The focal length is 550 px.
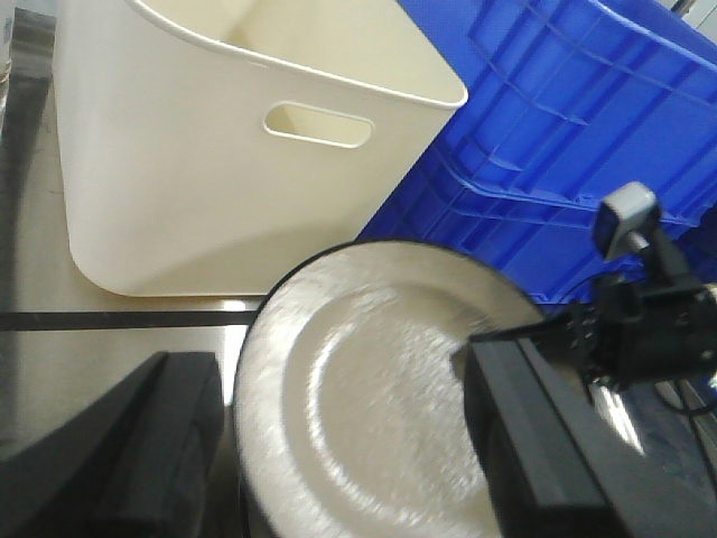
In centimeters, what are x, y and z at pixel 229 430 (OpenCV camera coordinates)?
(-7.2, 11.3, 33.5)

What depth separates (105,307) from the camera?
1.325 feet

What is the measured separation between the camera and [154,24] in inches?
10.00

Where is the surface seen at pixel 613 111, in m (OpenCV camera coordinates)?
(0.215, -0.108, 0.451)

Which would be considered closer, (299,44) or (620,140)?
(620,140)

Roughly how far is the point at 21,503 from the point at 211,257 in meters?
0.34

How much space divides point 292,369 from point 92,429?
0.781ft

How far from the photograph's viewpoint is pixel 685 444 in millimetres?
578

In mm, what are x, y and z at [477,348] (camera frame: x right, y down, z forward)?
(25, 20, 104)

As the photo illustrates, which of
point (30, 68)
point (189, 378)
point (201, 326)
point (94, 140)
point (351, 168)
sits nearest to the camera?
point (189, 378)

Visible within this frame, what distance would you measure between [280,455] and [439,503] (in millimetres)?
92

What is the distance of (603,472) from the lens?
73 mm

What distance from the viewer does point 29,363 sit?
0.36 meters

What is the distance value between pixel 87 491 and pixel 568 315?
1.026 ft

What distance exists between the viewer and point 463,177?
461 millimetres

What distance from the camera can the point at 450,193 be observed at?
1.559 feet

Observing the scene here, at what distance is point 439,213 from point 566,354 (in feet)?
0.61

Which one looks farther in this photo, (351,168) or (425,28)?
(425,28)

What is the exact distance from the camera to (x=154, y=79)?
10.92 inches

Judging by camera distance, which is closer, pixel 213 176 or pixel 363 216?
pixel 213 176

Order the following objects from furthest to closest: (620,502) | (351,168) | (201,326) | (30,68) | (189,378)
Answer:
(30,68)
(201,326)
(351,168)
(189,378)
(620,502)

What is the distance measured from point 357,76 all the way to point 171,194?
23.3 centimetres

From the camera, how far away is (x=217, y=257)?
1.299 feet
